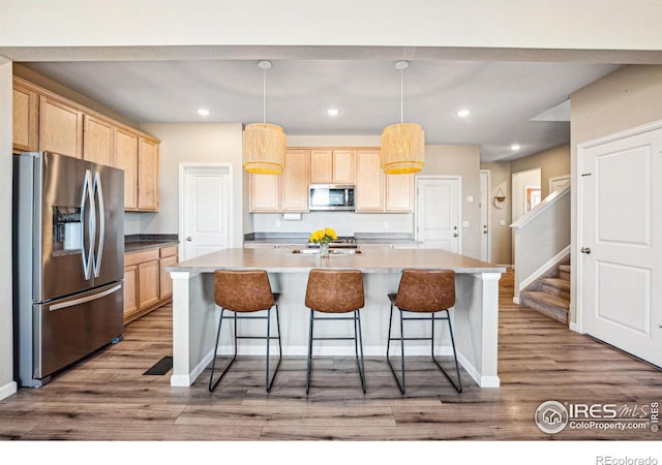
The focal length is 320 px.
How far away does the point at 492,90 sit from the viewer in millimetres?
3400

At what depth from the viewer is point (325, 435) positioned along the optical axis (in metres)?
1.76

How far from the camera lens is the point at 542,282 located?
14.7 feet

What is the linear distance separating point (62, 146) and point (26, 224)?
111 centimetres

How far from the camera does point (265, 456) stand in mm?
1546

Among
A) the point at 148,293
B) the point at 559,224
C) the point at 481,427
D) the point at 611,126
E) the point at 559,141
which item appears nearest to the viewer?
the point at 481,427

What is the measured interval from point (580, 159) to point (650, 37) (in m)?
1.57

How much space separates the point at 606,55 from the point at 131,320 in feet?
15.8

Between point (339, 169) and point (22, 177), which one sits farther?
point (339, 169)

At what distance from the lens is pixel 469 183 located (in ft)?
18.7

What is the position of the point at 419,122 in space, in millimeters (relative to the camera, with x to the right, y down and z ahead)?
(1217, -1516, 4453)

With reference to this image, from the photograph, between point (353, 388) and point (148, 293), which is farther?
point (148, 293)

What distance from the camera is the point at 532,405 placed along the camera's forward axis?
2059mm

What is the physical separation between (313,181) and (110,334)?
10.7 ft

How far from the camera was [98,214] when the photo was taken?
276cm

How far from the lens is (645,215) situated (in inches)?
107

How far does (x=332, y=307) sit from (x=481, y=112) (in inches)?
132

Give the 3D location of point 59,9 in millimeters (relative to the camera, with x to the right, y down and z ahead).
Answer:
(-1688, -1386, 2012)

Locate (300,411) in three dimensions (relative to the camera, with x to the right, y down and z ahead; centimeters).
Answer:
(-19, 110, 199)

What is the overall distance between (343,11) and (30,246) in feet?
8.65

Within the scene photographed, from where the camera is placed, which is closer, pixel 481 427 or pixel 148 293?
pixel 481 427

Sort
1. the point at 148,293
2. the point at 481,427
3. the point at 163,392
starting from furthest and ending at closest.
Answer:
the point at 148,293
the point at 163,392
the point at 481,427

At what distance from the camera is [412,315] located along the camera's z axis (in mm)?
2789
